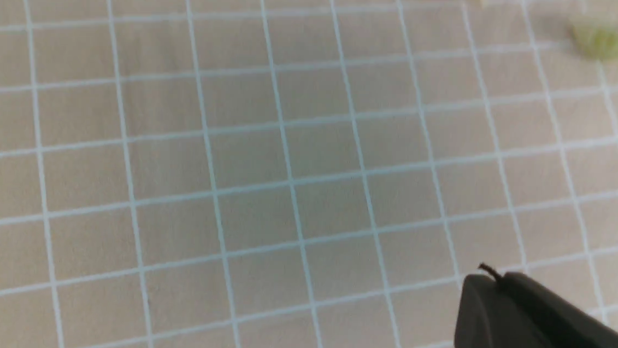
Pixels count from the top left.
Measured from the camera, the spot at pixel (232, 315) is 30.2cm away.
Measured in 3D, the distance from the spot at pixel (308, 235) to the spot at pixel (466, 259) is 11.1cm.
In camera coordinates, the spot at pixel (466, 259) has a depth of 33.7cm.
From where the picture was taken, the spot at pixel (458, 184) is about 34.9cm away.
In this photo, of the spot at pixel (575, 144) and the spot at pixel (101, 270), the one closer to the camera is the spot at pixel (101, 270).
In camera coordinates, the spot at pixel (308, 235) has a depth of 32.1cm.
The distance from the camera to the spot at pixel (428, 273) is 33.0cm.
